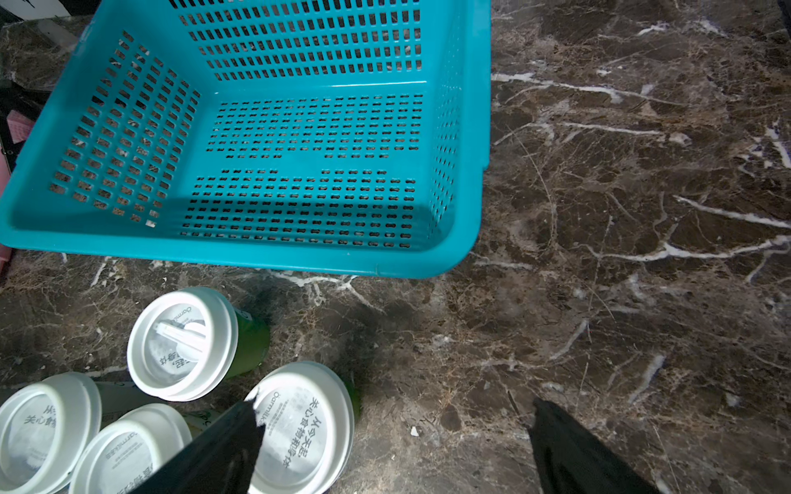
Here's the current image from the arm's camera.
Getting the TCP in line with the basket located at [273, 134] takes 14.0 centimeters to the left and 6.0 centimeters up.
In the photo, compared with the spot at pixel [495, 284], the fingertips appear lower.
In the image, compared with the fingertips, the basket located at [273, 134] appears higher.
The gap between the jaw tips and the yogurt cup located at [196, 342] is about 16.6 centimeters.
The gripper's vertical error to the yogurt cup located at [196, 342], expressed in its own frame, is 4.9 centimeters down.
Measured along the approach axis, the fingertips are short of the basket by 28.2 centimeters.
